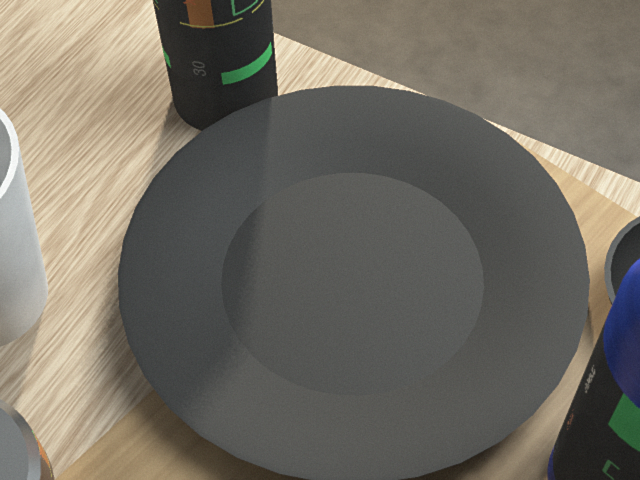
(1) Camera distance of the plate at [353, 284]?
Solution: 51.3 centimetres.
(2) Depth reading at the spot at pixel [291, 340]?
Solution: Maybe 49.6 centimetres.
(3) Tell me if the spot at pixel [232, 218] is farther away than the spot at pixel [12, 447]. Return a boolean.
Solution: True
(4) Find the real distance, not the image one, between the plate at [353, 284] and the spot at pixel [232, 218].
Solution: Approximately 7.3 centimetres.
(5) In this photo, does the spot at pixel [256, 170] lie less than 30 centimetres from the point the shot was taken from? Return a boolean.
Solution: False
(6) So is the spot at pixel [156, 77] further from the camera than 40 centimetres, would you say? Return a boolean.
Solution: True
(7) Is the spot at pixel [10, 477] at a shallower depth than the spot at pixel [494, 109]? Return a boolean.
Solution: True
